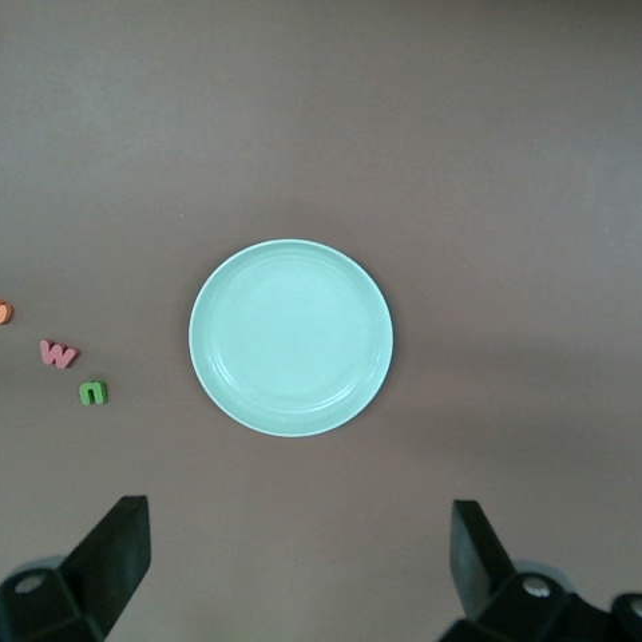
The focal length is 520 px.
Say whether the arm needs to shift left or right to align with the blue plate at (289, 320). Going by the photo, left.
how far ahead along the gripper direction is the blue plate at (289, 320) About 36.6 cm.
